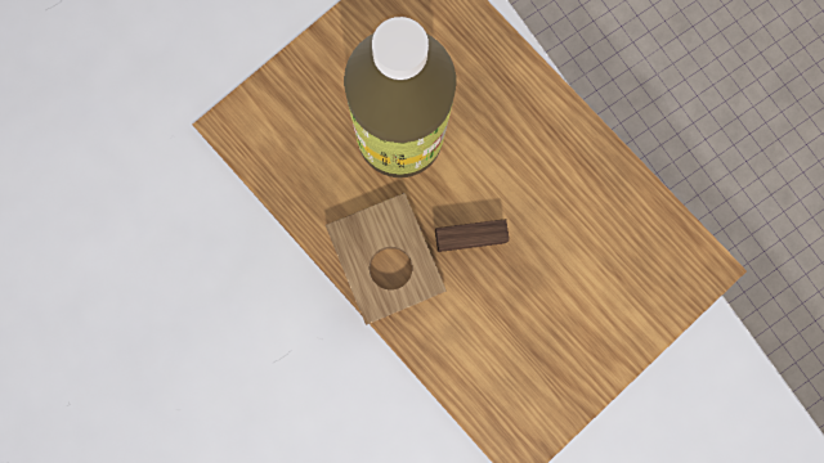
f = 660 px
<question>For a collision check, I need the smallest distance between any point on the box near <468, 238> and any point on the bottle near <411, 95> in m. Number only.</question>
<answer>0.05</answer>
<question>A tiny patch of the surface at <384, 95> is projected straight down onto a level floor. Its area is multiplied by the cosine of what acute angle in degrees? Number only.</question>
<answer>59</answer>
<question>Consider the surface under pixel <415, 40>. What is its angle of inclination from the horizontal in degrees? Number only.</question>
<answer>0</answer>
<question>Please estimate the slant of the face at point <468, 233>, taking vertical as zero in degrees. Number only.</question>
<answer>90</answer>
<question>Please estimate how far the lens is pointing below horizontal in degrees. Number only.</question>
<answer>83</answer>
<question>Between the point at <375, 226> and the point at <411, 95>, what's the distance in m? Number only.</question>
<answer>0.15</answer>
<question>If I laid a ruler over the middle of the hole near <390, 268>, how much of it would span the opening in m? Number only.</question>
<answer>0.03</answer>
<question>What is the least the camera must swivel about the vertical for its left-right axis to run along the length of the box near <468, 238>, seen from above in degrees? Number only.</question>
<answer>7</answer>
